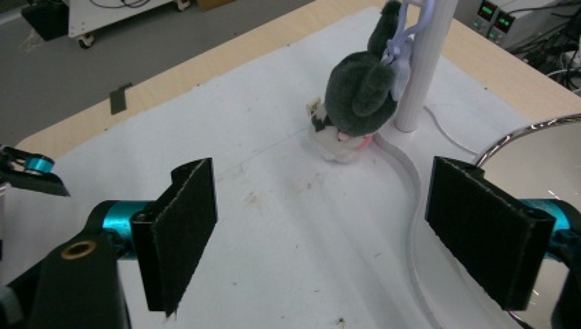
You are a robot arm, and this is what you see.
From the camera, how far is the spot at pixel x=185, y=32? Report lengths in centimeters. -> About 153.3 cm.
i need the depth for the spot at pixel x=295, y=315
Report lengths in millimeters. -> It's 223 mm away.
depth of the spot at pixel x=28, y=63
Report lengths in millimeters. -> Roughly 1615 mm from the viewpoint.
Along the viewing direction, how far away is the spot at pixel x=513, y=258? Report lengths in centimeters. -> The spot at pixel x=513, y=258 sits about 6.8 cm away.
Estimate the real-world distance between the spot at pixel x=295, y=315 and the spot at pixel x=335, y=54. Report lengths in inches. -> Around 11.5 in, point to point.
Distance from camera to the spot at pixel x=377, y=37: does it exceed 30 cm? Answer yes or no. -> no
